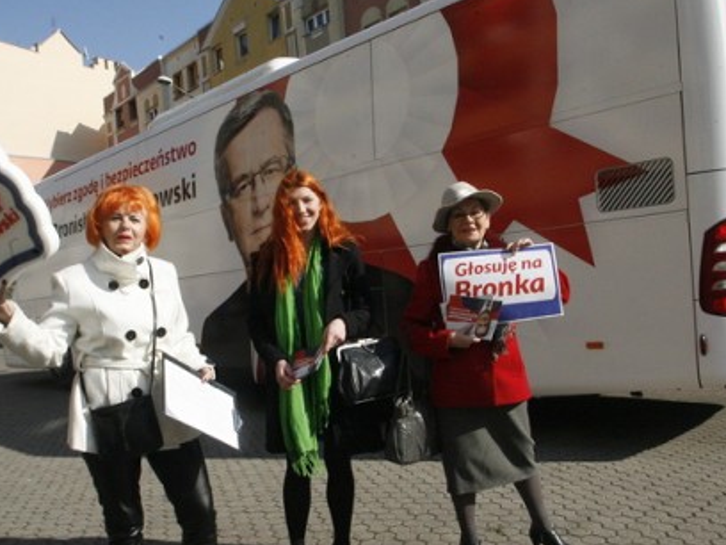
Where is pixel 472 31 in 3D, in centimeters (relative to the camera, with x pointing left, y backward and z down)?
(-80, -553, -179)

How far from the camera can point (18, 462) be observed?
20.2 feet

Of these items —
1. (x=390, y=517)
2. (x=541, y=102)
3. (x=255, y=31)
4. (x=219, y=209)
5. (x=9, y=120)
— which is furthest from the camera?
(x=9, y=120)

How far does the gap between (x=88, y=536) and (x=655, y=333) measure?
3804 mm

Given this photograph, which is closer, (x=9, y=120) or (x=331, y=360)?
(x=331, y=360)

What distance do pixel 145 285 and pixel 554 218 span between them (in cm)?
334

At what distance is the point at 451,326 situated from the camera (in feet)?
10.5

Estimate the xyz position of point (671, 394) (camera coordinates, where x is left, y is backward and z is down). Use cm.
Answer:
(-297, -727, 119)

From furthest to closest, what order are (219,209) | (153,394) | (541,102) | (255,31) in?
1. (255,31)
2. (219,209)
3. (541,102)
4. (153,394)

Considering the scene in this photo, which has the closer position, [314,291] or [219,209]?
[314,291]

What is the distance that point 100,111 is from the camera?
152 ft

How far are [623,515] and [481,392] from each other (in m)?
1.47

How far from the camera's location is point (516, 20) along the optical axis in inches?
210

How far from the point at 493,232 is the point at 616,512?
218cm

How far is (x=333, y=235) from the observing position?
3.16 metres

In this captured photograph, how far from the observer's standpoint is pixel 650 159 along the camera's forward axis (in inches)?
192

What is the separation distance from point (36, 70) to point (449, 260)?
151ft

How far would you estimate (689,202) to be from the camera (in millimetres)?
4769

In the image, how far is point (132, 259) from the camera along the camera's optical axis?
8.86ft

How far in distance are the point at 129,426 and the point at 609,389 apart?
3568mm

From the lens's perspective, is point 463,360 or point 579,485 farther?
point 579,485

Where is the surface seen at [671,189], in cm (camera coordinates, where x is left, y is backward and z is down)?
(-194, -482, -52)

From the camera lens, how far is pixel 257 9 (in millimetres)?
31062
